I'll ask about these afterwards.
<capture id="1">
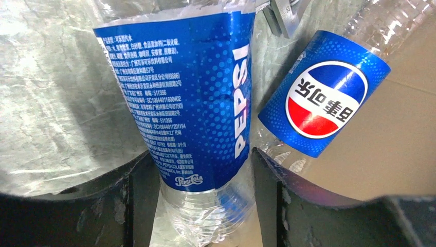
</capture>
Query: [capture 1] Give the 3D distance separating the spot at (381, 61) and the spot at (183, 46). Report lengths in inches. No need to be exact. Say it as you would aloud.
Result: Five inches.
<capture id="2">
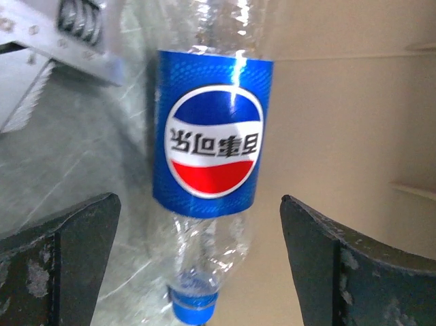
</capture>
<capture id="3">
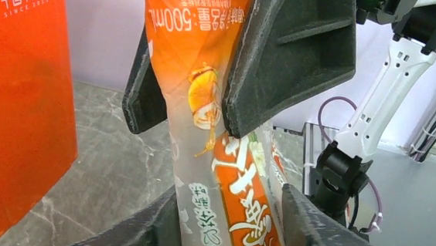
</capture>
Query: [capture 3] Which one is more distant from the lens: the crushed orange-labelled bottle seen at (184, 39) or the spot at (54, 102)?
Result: The spot at (54, 102).
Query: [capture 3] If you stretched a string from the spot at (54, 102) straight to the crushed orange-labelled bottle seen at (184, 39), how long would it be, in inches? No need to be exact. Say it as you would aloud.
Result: Twenty inches.
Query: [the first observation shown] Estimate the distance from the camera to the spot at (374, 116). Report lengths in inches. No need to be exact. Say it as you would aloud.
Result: Six inches.
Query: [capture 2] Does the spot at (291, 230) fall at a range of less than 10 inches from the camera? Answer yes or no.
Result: Yes.
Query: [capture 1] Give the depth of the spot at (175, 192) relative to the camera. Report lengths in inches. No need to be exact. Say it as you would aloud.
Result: Four inches.
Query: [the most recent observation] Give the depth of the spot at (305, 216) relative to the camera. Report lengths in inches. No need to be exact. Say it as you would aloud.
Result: Four inches.
